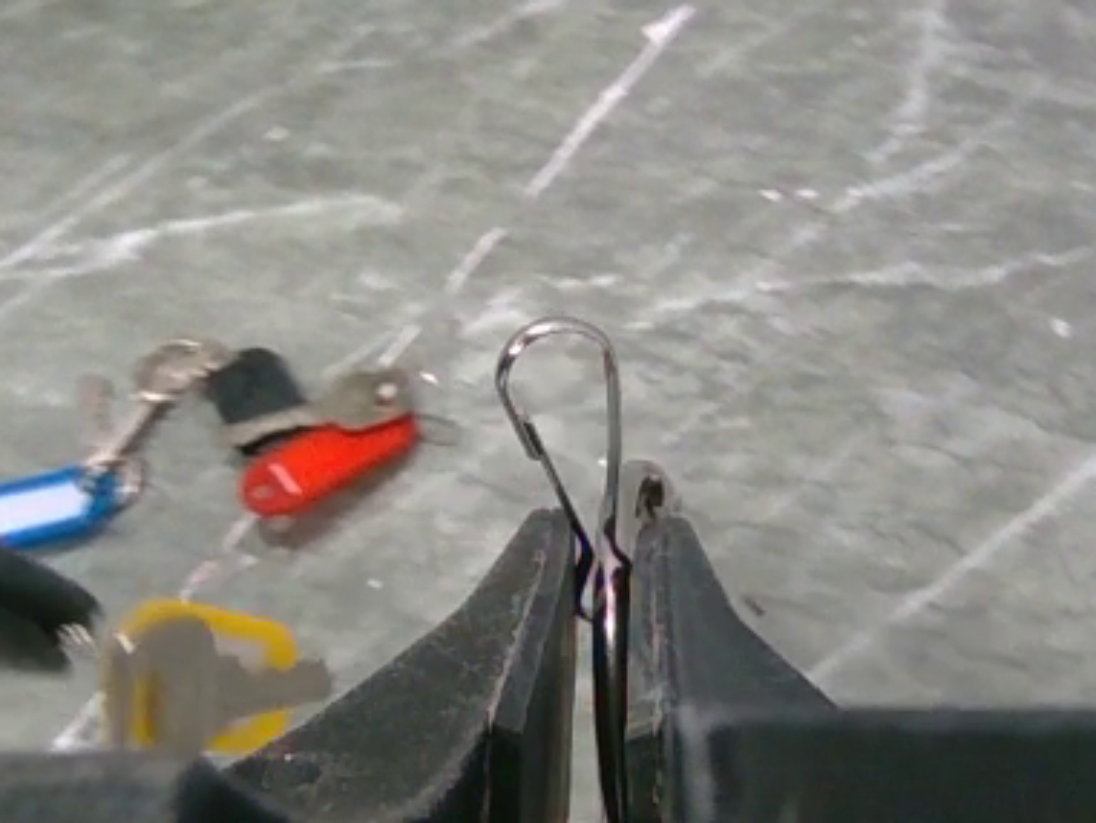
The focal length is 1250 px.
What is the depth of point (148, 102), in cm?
44.3
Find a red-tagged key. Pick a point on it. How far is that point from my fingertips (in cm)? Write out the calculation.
Where the fingertips would meet: pixel (615, 543), depth ≈ 14.9 cm
Red-tagged key: pixel (314, 464), depth ≈ 32.1 cm
Ahead = object depth - fingertip depth = 32.1 - 14.9 = 17.2 cm
Right of the fingertips ≈ -8.4 cm
Down from the fingertips ≈ 0.2 cm
Straight-line distance = √(ahead² + right² + down²) = √(17.2² + (-8.4)² + 0.2²) = 19.1 cm
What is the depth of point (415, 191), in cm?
39.1
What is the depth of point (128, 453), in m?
0.341
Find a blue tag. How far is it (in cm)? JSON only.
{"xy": [44, 507], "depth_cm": 32.9}
